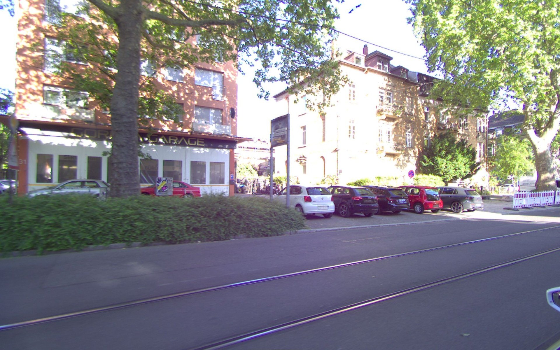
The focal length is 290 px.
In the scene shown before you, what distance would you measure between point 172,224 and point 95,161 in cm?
1435

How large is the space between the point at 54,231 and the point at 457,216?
16.0m

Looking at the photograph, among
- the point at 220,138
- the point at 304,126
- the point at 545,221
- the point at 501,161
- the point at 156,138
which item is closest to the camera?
the point at 545,221

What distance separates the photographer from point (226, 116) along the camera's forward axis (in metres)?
22.7

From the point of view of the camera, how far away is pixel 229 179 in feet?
75.4

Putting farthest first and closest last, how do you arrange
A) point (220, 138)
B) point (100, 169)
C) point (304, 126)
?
point (304, 126) > point (220, 138) > point (100, 169)

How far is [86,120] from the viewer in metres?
17.2

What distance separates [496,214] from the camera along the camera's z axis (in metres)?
14.5

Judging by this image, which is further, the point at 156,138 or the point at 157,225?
the point at 156,138

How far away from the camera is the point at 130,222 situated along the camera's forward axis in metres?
7.35

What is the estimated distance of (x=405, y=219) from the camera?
12.7 metres

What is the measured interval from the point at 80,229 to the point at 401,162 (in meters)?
33.1

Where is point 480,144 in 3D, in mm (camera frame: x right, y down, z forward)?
(30047, -4686, 43470)

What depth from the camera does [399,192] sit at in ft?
48.5

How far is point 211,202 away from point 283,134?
3.74 metres

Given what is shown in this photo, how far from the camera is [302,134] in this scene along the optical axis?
34.3 meters

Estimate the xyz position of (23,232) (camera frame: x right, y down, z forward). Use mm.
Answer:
(-5560, 1139, 6178)

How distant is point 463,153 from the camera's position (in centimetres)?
3173

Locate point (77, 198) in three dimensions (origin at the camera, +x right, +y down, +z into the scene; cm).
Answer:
(-572, 58, 803)

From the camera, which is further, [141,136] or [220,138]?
[220,138]

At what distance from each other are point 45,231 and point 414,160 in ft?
118

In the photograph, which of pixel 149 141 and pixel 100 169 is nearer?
pixel 100 169

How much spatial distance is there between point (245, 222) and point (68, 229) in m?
4.34
